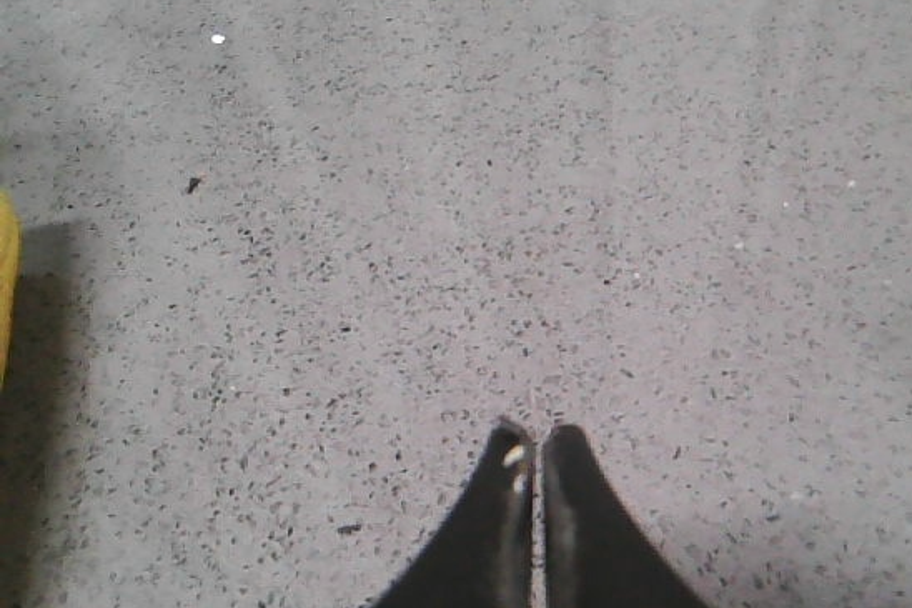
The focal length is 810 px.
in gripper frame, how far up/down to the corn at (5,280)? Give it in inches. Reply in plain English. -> Move 0.8 inches down.
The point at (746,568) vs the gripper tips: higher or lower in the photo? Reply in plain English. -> The point at (746,568) is lower in the photo.
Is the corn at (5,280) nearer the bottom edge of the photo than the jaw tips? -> No.
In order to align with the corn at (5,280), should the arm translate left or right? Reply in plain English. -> Pretty sure it's left.
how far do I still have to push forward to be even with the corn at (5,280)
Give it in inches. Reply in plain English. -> About 5.2 inches along the axis.
